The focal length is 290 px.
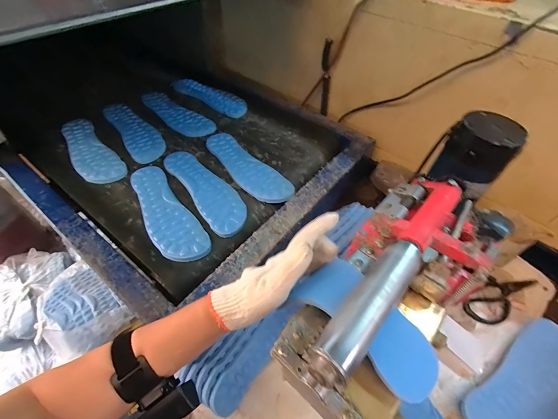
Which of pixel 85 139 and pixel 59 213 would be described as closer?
pixel 59 213

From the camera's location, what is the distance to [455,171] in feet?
1.444

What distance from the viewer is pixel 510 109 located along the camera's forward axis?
1.678 ft

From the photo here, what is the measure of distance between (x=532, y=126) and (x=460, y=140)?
199mm

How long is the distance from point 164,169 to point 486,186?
563 mm

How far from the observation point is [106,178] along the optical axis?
562 millimetres

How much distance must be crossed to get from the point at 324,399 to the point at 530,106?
56.7 cm

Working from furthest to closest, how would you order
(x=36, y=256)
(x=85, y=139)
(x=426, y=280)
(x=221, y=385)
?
(x=36, y=256)
(x=85, y=139)
(x=221, y=385)
(x=426, y=280)

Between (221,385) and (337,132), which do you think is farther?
(337,132)

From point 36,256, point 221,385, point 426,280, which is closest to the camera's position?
point 426,280

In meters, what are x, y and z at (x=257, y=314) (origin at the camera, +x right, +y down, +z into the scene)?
(-0.023, 0.109, 0.299)

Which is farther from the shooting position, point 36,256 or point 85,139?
point 36,256

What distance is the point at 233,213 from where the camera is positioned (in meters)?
0.519

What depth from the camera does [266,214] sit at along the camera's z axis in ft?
1.794

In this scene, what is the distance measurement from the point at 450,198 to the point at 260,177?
1.089 feet

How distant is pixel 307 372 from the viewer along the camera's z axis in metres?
0.273

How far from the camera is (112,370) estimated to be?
0.949 feet

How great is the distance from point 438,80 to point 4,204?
1316 millimetres

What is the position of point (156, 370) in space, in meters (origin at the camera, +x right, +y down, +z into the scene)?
(-0.127, 0.168, 0.301)

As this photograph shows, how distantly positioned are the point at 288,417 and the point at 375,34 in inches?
27.13

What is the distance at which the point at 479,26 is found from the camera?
1.542 ft

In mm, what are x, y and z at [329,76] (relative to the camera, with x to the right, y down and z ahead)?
(122, -318, 690)

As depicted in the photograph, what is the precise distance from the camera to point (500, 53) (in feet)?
1.544
